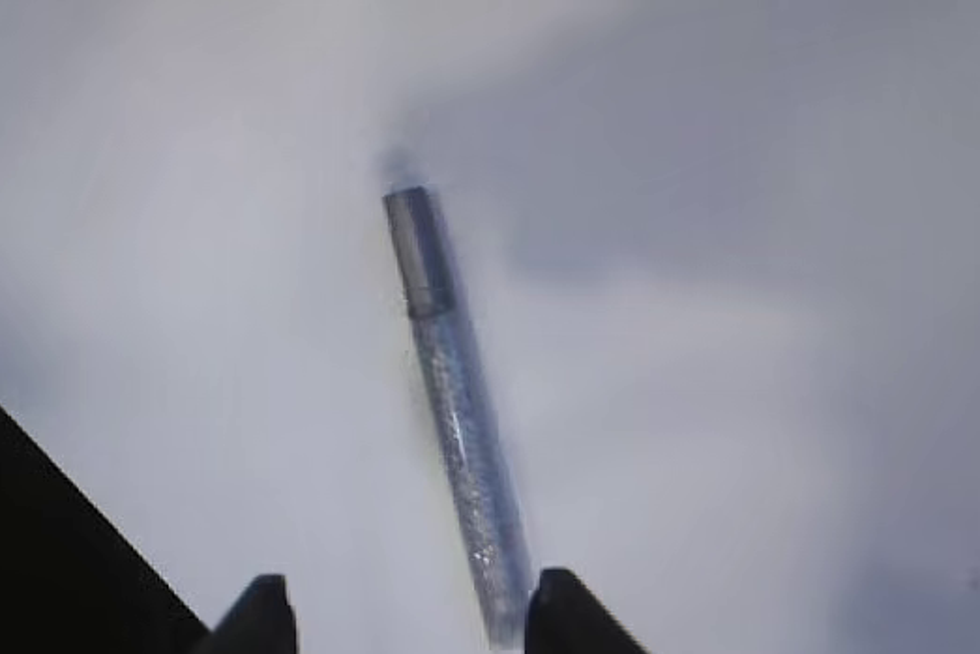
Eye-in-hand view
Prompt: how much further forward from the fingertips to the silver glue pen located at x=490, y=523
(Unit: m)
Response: 0.116m.

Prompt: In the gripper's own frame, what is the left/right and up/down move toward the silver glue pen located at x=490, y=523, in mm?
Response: 26mm right, 61mm down.

